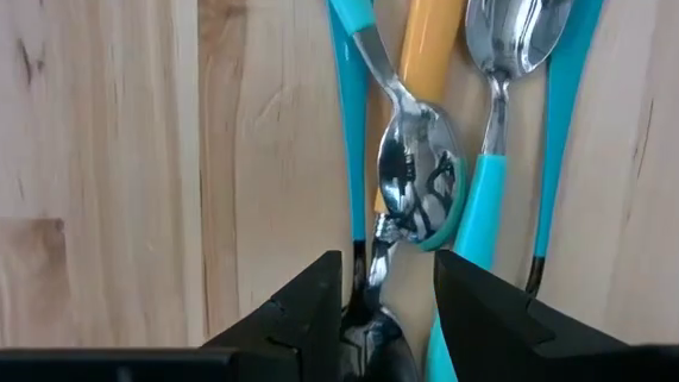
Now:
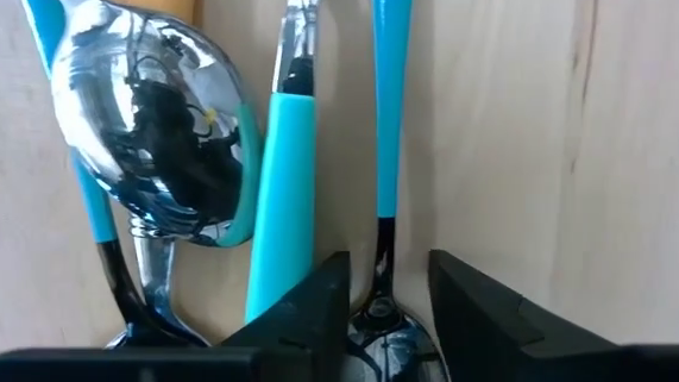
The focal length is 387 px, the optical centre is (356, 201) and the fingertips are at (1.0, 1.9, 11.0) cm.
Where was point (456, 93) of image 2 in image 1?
[571, 162]
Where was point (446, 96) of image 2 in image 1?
[568, 163]
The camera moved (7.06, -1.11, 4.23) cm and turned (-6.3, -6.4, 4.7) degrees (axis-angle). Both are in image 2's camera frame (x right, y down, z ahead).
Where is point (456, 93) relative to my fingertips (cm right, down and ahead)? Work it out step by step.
In image 1: (571, 162)
Lens distortion: small
With the camera's turn undone = (571, 162) rotated by (6.3, 6.4, -4.7) degrees = (631, 93)
Disparity in x = 631 − 456 = 175 px
Pixels from centre = 631 − 356 = 275 px
Depth = (focal length × move right − pixels from centre × move ahead) ÷ disparity = (387 × 7.06 − 275 × 4.23) ÷ 175 = (2732.22 − 1163.25) ÷ 175 = 1568.97 ÷ 175 = 9.0 cm
Right of the camera = (x − centre x) × depth ÷ focal length = (456 − 356) × 9.0 ÷ 387 = 2.3 cm
Down from the camera = (y − centre y) × depth ÷ focal length = (93 − 201) × 9.0 ÷ 387 = -2.5 cm
Offset = (right, down, depth) − fingertips = (2.3, -2.5, 9.0) − (1.0, 1.9, 11.0) = (1.3, -4.4, -2.0) cm
Would the fingertips close on that exact spot? no
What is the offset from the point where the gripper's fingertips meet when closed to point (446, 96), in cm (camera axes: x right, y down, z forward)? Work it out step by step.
In image 1: (568, 163)
Lens distortion: small
With the camera's turn undone = (568, 163) rotated by (6.3, 6.4, -4.7) degrees = (627, 94)
Disparity in x = 627 − 446 = 181 px
Pixels from centre = 627 − 356 = 271 px
Depth = (focal length × move right − pixels from centre × move ahead) ÷ disparity = (387 × 7.06 − 271 × 4.23) ÷ 181 = (2732.22 − 1146.33) ÷ 181 = 1585.89 ÷ 181 = 8.8 cm
Right of the camera = (x − centre x) × depth ÷ focal length = (446 − 356) × 8.8 ÷ 387 = 2.0 cm
Down from the camera = (y − centre y) × depth ÷ focal length = (96 − 201) × 8.8 ÷ 387 = -2.4 cm
Offset = (right, down, depth) − fingertips = (2.0, -2.4, 8.8) − (1.0, 1.9, 11.0) = (1.0, -4.3, -2.2) cm
Would the fingertips close on that exact spot? no
